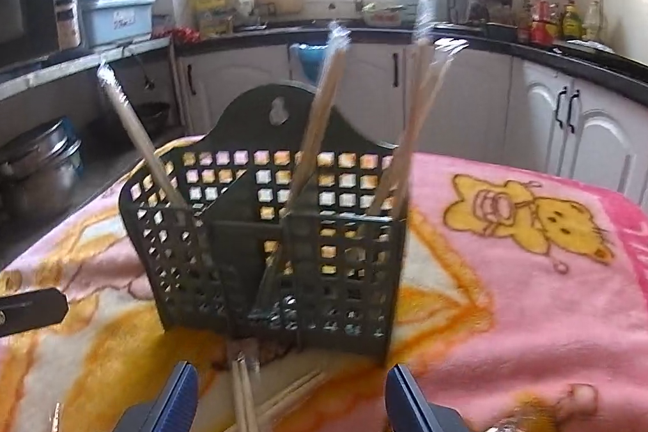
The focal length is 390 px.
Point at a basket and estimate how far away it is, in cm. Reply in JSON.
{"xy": [204, 254], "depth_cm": 24.0}
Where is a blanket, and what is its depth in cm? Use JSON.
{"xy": [552, 317], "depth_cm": 26.4}
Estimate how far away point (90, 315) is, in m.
0.31
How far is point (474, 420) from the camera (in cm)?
20.3
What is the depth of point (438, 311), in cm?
28.6
